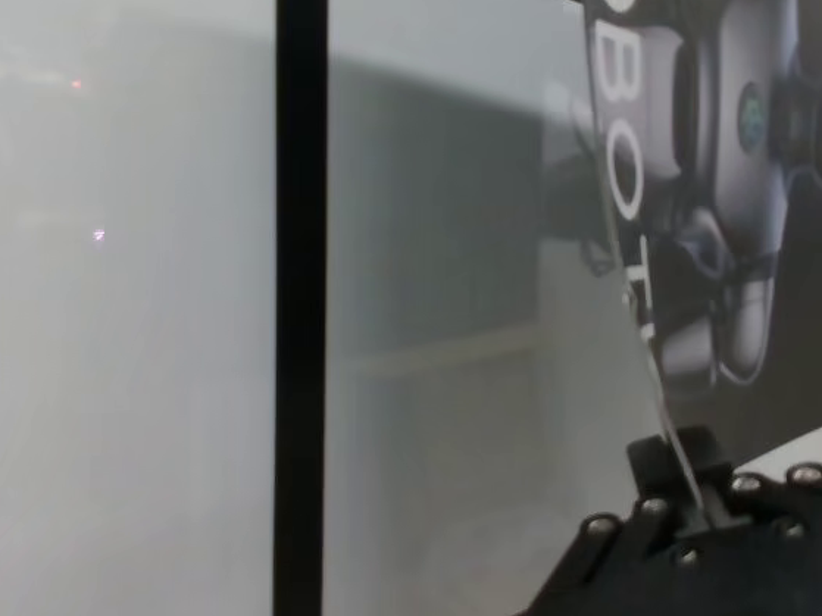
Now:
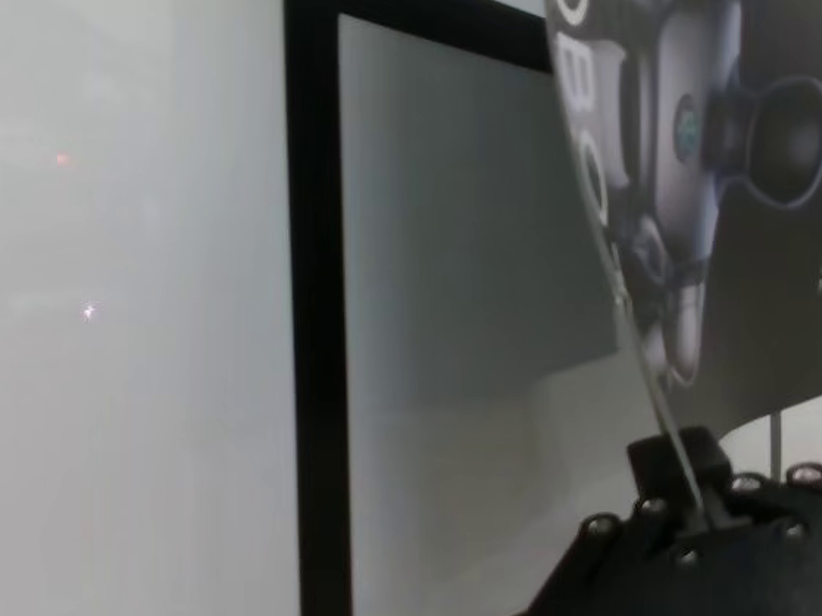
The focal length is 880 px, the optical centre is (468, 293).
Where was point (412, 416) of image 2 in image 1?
[388, 296]
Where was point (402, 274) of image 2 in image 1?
[383, 161]
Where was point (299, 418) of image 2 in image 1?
[279, 281]
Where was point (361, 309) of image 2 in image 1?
[341, 188]
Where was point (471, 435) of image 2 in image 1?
[444, 322]
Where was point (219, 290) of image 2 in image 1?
[208, 153]
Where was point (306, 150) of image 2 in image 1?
[294, 31]
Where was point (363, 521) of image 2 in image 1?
[338, 384]
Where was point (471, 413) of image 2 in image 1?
[445, 301]
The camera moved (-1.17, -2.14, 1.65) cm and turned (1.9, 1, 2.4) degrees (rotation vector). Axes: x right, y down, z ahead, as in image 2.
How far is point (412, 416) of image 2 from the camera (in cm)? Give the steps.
Match in image 1: (388, 296)
Lens distortion: small
With the camera's turn undone = (388, 296) rotated by (-1.9, -1, -2.4) degrees = (373, 329)
Parallax in y = 329 - 416 = -87 px
Pixels from centre = 329 - 293 = 36 px
Depth = (focal length × move down - pixels from centre × move ahead) / parallax = (880 × (-2.14) - 36 × 1.65) / (-87) = (-1883.2 - 59.4) / (-87) = -1942.6 / (-87) = 22.3 cm
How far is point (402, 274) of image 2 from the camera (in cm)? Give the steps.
Match in image 1: (383, 161)
Lens distortion: small
With the camera's turn undone = (383, 161) rotated by (-1.9, -1, -2.4) degrees = (363, 194)
Parallax in y = 194 - 274 = -80 px
Pixels from centre = 194 - 293 = -99 px
Depth = (focal length × move down - pixels from centre × move ahead) / parallax = (880 × (-2.14) - (-99) × 1.65) / (-80) = (-1883.2 - (-163.35)) / (-80) = -1719.85 / (-80) = 21.5 cm
